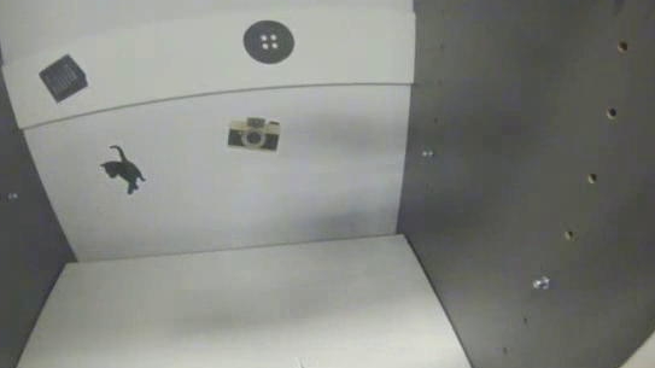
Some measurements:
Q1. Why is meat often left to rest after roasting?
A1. Resting lets the juices settle back through the meat, so less is lost when it is carved.

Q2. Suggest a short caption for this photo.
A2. Stickers inside an empty cabinet

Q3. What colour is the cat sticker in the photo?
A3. The cat sticker is black.

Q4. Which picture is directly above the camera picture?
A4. The button with four holes

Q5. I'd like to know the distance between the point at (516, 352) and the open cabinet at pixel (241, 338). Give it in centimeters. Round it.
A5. 18cm

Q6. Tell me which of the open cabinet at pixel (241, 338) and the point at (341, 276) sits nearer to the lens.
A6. the open cabinet at pixel (241, 338)

